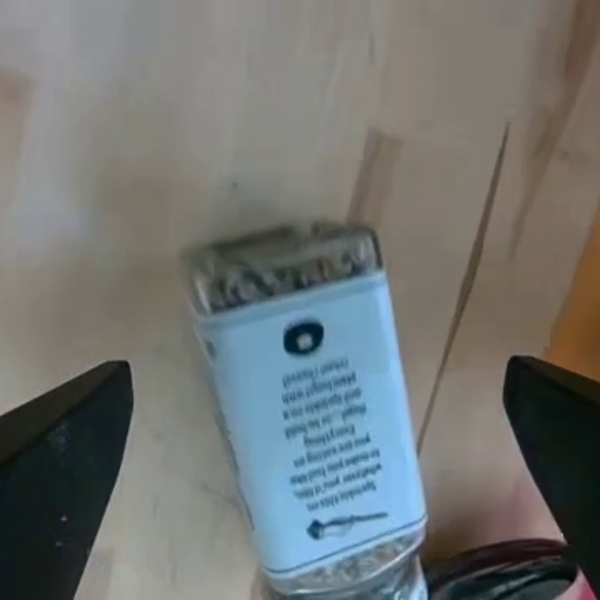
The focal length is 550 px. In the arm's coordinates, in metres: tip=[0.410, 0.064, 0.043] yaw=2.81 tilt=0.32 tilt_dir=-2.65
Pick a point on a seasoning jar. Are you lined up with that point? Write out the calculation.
Seasoning jar: pixel (289, 282)
Going straight down, the gripper lands at: (321, 377)
Gap right in the picture ≈ -0.007 m
Gap up in the picture ≈ 0.021 m
Picture right, in the arm's axes = (cos(yaw), sin(yaw)) = (cos(2.81), sin(2.81)) = (-0.946, 0.326)
Picture up, in the arm's axes = (-sin(yaw), cos(yaw)) = (-0.326, -0.946)
Move = gap right · picture right + gap up · picture up = -0.007 · (-0.946, 0.326) + 0.021 · (-0.326, -0.946) = (0.000, -0.022) m
New position = tip + move = (0.410, 0.064) + (0.000, -0.022) = (0.410, 0.042) m
Distance to move = √(0.000² + (-0.022)²) = 0.022 m
Lined up (within 0.02 m)? 0.022 ≥ 0.02, so no
